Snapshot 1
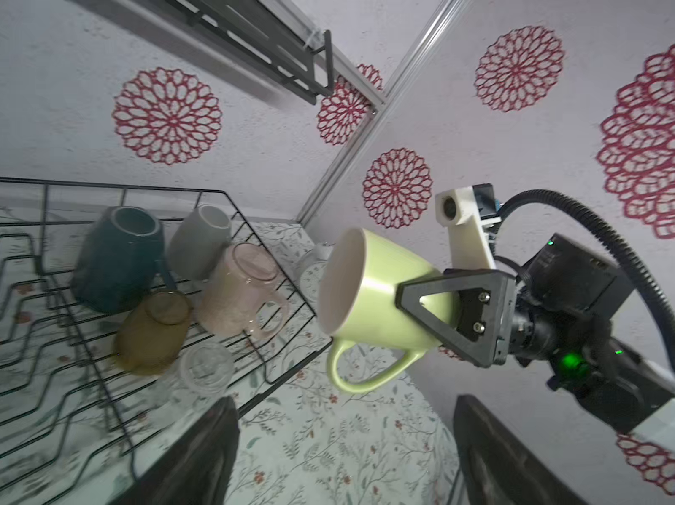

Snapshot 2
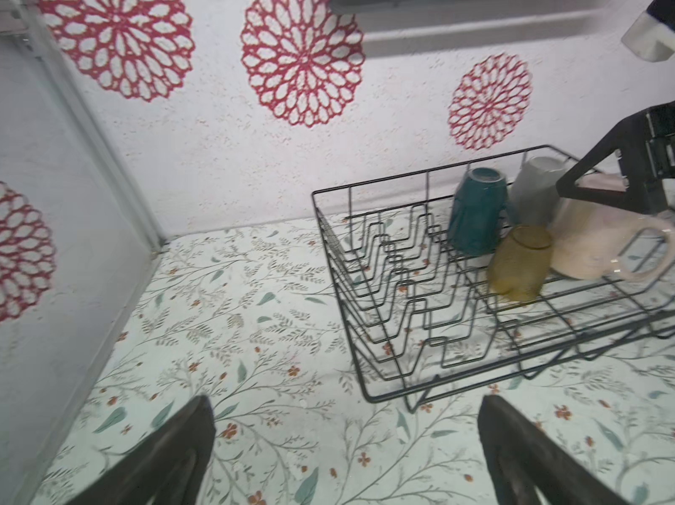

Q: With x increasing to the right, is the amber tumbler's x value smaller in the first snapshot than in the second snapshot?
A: yes
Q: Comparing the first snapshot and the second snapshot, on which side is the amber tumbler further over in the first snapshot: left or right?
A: left
